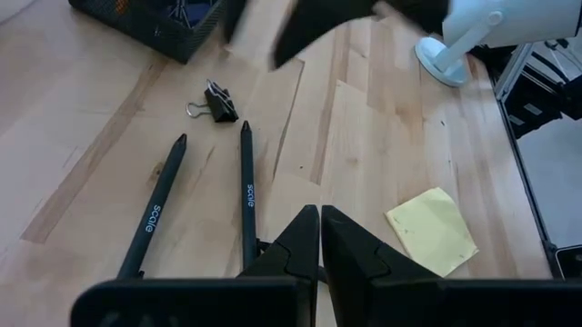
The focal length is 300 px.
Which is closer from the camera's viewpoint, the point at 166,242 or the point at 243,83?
the point at 166,242

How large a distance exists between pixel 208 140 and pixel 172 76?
2.73 inches

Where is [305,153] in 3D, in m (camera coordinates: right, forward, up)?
(0.011, 0.278, 0.013)

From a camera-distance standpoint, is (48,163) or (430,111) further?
(430,111)

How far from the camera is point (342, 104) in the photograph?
33.7 centimetres

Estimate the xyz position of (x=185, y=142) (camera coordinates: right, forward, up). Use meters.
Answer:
(-0.082, 0.225, 0.019)

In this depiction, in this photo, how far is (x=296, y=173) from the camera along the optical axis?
0.263 m

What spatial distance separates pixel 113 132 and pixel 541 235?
19.55 inches

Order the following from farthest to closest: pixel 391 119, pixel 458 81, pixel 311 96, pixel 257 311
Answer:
pixel 458 81 > pixel 391 119 > pixel 311 96 > pixel 257 311

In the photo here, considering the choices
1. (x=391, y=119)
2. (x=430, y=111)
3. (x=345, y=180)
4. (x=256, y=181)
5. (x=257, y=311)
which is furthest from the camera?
(x=430, y=111)

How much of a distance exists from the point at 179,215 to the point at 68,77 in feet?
0.440

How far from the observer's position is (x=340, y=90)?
347 mm

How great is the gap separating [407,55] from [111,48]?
1.329 feet

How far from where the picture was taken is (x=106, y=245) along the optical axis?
177 mm

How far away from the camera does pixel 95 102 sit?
216mm

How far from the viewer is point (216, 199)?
21.9cm

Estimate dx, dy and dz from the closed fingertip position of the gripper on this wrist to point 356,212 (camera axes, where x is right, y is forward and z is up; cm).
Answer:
(4.7, 16.0, -2.3)

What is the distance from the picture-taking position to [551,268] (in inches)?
13.91

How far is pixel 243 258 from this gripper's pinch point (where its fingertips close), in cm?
11.4

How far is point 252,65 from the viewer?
305 millimetres

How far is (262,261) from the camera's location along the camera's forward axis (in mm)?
64

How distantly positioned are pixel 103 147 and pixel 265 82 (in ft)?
0.524

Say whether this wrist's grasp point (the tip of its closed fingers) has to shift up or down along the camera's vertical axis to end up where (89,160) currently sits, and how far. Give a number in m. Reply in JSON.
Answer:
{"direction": "up", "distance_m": 0.023}

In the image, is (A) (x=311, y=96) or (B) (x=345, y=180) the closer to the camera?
(B) (x=345, y=180)

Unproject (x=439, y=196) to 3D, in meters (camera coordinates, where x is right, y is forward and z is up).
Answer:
(0.153, 0.307, -0.032)

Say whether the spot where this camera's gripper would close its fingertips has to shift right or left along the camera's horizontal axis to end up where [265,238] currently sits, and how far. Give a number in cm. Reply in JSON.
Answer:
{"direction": "left", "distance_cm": 3.1}

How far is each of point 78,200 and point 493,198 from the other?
435mm
